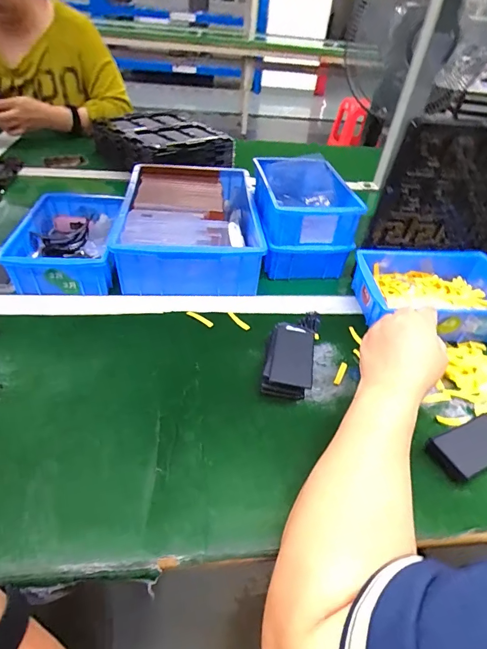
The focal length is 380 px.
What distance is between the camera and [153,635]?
0.886 m

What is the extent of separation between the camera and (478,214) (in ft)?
1.728

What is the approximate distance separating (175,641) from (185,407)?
0.800 meters

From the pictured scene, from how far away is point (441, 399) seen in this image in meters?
0.441

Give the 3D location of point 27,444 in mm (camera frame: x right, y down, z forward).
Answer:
(-203, 113, 357)

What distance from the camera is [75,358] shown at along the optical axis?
1.445ft

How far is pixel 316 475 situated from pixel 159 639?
860 mm

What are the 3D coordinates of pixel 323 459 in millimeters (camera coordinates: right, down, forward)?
(70, 117, 329)

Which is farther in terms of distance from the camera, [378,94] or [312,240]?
[378,94]

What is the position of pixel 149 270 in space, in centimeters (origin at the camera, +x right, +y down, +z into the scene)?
(-12.5, -7.2, 50.5)

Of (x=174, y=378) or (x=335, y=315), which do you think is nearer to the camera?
(x=174, y=378)

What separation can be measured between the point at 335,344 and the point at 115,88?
87.7cm

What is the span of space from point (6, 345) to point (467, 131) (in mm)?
602

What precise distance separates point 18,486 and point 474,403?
18.80 inches

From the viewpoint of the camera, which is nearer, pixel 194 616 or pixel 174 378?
pixel 174 378

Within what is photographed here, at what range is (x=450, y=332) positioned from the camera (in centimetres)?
50.3

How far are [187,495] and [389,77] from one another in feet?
4.681

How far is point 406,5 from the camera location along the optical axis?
1.160 metres

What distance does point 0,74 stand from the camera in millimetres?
900

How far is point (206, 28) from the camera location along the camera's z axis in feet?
7.712

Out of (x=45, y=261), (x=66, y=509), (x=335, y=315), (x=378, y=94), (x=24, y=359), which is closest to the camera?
(x=66, y=509)

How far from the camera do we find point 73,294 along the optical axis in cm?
52.3

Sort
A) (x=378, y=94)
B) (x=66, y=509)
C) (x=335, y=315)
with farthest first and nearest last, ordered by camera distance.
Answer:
(x=378, y=94) → (x=335, y=315) → (x=66, y=509)
